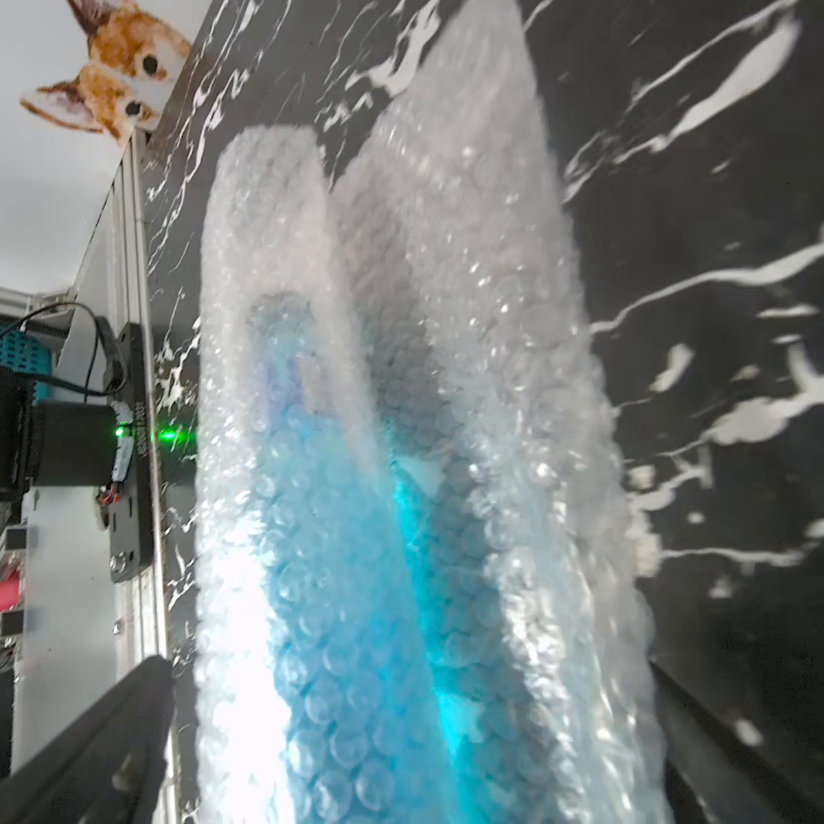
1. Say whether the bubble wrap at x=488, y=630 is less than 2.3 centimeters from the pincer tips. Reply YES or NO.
NO
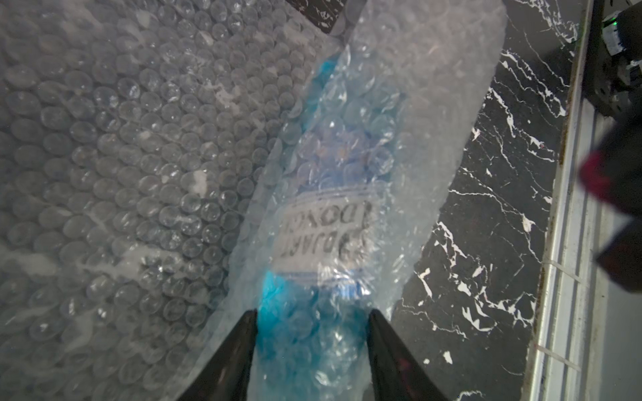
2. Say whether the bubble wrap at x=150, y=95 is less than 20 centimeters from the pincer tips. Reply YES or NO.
YES
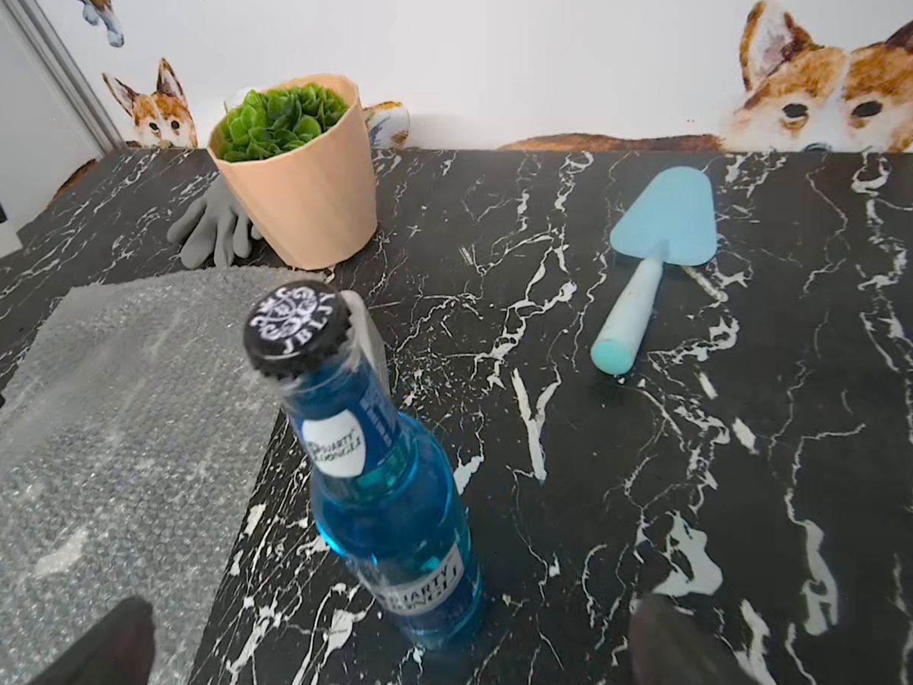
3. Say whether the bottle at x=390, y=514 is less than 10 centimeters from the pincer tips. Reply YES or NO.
YES
